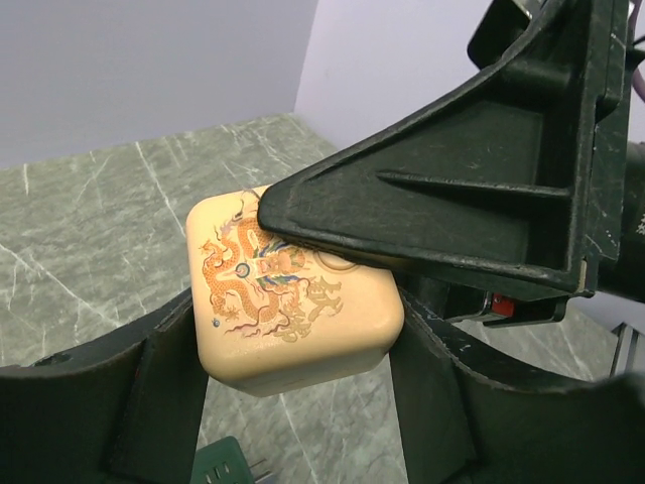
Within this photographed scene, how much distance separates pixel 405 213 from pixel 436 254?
0.56 inches

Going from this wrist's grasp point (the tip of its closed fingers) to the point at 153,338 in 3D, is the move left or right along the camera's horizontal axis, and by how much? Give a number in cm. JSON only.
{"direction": "left", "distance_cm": 3.3}

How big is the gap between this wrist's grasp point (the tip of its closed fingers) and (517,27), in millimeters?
157

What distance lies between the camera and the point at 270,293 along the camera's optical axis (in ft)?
0.348

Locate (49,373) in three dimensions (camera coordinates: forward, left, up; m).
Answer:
(0.061, 0.043, -0.020)

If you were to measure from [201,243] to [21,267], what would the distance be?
1.259 ft

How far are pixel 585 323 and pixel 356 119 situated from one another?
50.8 centimetres

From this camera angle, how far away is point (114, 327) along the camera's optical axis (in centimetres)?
37.1

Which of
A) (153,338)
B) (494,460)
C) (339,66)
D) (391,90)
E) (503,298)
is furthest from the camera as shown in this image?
(339,66)

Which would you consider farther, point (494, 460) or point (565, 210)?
point (565, 210)

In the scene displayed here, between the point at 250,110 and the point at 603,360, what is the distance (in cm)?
69.6

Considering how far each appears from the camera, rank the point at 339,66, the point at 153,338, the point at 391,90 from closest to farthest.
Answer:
the point at 153,338, the point at 391,90, the point at 339,66

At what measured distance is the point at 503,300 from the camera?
0.141 meters

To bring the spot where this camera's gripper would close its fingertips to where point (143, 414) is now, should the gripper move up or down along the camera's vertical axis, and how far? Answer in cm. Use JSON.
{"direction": "down", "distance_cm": 1.8}

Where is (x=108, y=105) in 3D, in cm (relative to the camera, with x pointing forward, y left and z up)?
(54.3, 29.5, 19.3)

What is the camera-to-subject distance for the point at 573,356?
0.510 m

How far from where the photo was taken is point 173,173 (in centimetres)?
56.9

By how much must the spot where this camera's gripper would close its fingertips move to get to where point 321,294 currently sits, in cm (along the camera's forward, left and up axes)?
(-4.4, -0.6, 0.4)

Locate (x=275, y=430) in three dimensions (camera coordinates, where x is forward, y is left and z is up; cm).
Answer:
(34.1, 4.0, -16.1)

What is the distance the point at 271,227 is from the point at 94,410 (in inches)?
2.25

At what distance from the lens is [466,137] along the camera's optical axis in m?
0.111

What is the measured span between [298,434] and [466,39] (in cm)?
57.3

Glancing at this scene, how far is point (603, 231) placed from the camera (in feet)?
0.341

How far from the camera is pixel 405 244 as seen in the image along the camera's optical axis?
0.336 feet

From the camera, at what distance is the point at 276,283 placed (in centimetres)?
10.7

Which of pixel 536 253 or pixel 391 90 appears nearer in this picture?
pixel 536 253

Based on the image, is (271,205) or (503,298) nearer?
(271,205)
